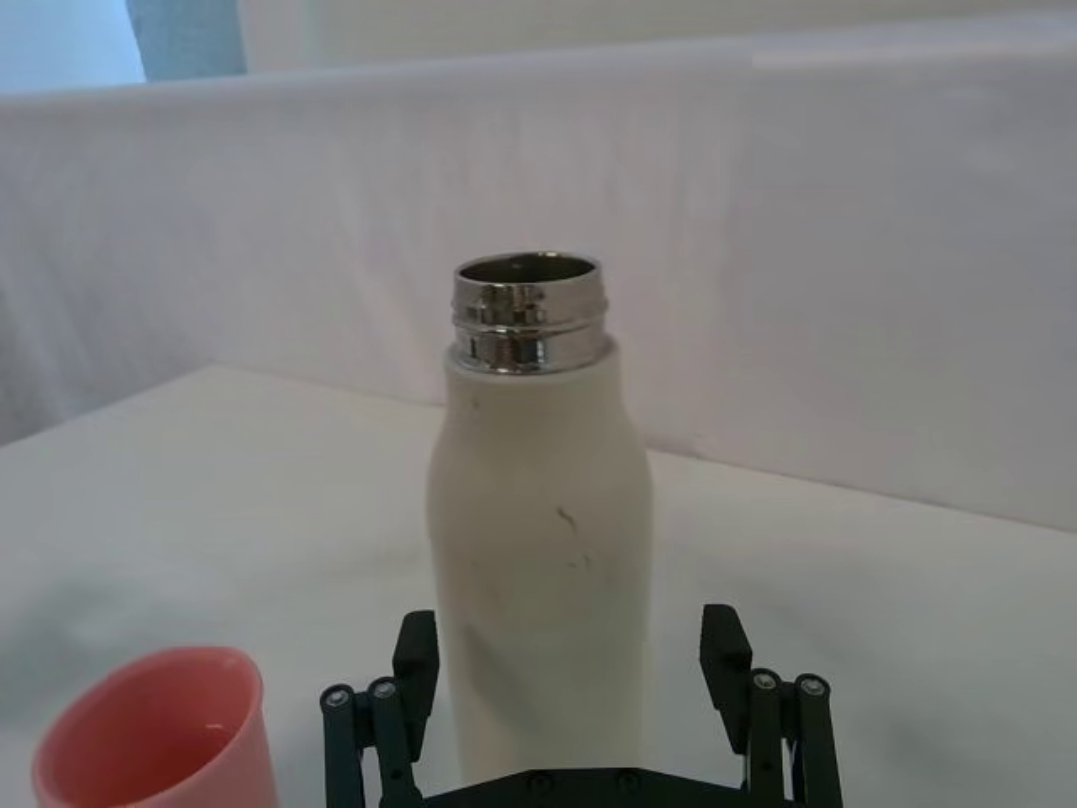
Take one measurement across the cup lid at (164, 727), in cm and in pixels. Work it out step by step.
Physical size ≈ 6.9 cm
Edges: (51, 727), (265, 727)
Apparent size = 265 − 51 = 214 px
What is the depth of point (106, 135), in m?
0.71
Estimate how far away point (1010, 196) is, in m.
0.37
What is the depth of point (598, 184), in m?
0.48
